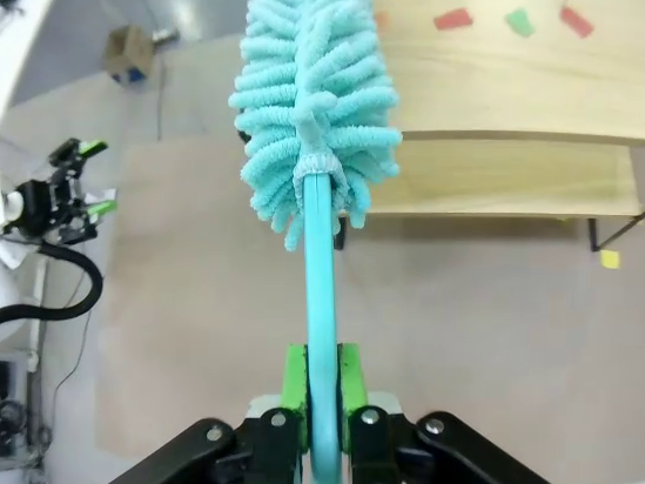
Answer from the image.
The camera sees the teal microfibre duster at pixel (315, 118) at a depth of 0.137 m.
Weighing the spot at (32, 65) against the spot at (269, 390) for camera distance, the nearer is the spot at (269, 390).
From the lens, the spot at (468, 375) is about 0.553 m away.
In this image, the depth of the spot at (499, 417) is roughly 0.527 m.
